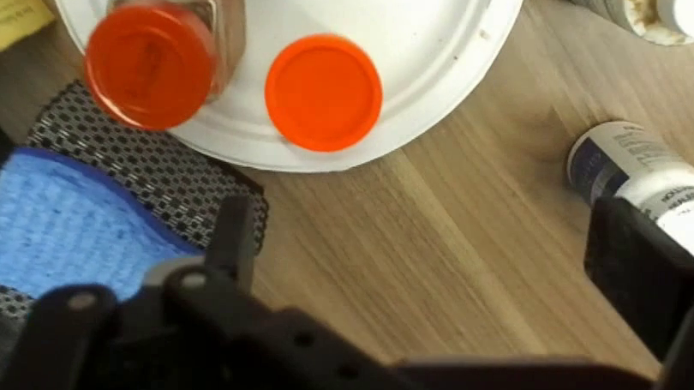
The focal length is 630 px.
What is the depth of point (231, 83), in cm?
32.4
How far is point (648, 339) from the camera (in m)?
0.133
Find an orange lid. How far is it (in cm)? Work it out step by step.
Pixel: (322, 92)
Edges: (304, 38), (341, 149)
Size in the image = √((341 − 304)² + (149 − 38)²) = 117 px
Real size ≈ 5.1 cm
Depth = focal length × real size / size in the image = 630 × 5.1 / 117 = 27.5 cm
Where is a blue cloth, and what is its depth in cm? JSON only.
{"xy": [67, 231], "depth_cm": 26.2}
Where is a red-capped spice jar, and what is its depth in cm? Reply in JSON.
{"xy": [166, 43], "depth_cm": 20.1}
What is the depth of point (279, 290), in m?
0.372
